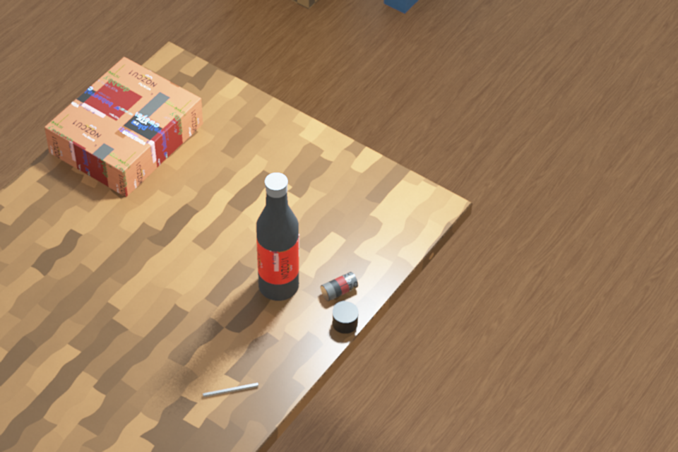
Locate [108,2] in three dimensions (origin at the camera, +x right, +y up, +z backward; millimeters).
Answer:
(-587, 569, -3946)

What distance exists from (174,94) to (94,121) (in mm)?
131

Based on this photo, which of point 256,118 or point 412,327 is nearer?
point 256,118

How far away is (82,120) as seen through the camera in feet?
7.85

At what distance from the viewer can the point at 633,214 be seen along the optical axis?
3527 millimetres

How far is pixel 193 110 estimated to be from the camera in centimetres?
242.4

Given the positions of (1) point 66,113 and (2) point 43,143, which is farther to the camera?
(2) point 43,143

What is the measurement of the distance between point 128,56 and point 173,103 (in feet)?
4.75

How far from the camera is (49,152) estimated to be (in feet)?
7.96

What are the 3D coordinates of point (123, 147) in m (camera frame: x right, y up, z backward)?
(-0.328, 0.120, -2.358)

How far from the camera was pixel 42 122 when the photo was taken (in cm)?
367.9

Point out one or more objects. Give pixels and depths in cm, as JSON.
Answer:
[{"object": "battery", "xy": [339, 286], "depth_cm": 224.2}, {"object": "box", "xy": [124, 126], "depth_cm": 238.6}]

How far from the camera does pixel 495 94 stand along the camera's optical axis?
148.07 inches

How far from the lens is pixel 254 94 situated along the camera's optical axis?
2517 millimetres

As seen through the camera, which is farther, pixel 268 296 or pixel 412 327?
pixel 412 327

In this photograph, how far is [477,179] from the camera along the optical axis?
3.59m

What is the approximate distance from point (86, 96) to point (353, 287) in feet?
1.76

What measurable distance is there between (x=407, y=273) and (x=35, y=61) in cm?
180.4
